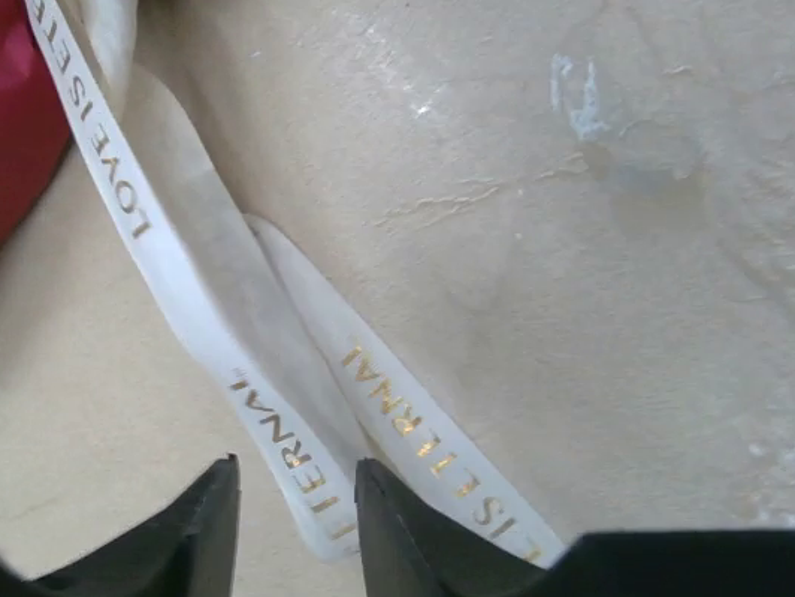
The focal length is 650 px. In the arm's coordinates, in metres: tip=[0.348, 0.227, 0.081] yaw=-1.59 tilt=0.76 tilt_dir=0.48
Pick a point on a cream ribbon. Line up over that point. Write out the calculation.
Cream ribbon: at (316, 383)
Spot straight below the gripper: (386, 407)
Error right in the image ≈ -0.021 m
Error up in the image ≈ 0.008 m
Image right, in the arm's axes = (cos(yaw), sin(yaw)) = (cos(-1.59), sin(-1.59)) = (-0.019, -1.000)
Image up, in the arm's axes = (-sin(yaw), cos(yaw)) = (1.000, -0.019)
Move = error right × image right + error up × image up = -0.021 × (-0.019, -1.000) + 0.008 × (1.000, -0.019) = (0.008, 0.021) m
Goal = tip + move = (0.348, 0.227) + (0.008, 0.021) = (0.356, 0.248) m
Length of the move = √(0.008² + 0.021²) = 0.022 m
Lined up to begin with (within 0.02 m)? 0.022 ≥ 0.02, so no
